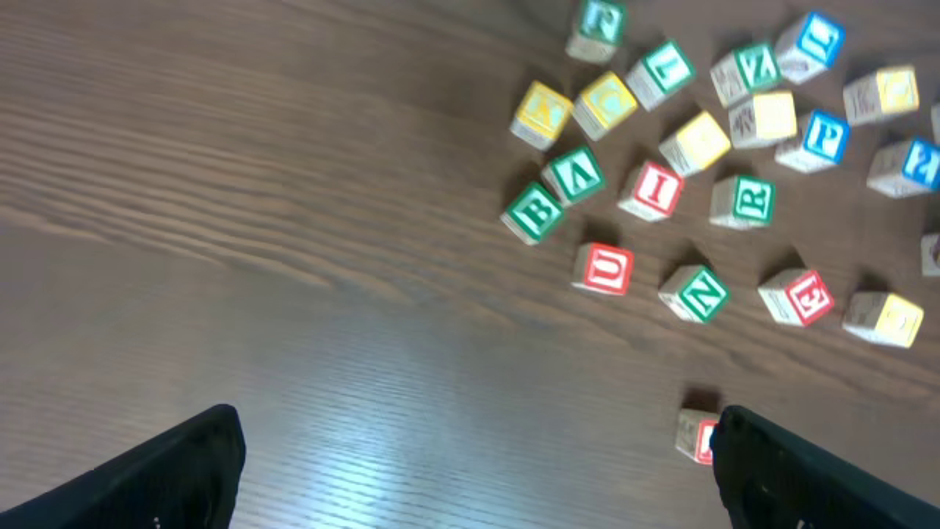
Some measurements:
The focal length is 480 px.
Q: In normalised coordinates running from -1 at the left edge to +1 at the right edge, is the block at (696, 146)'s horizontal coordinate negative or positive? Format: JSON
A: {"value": "positive"}
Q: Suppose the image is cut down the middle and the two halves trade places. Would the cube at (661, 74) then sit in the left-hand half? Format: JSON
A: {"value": "yes"}
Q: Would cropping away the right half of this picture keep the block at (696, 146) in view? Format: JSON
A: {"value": "no"}
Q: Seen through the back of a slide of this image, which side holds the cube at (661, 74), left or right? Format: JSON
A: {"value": "left"}
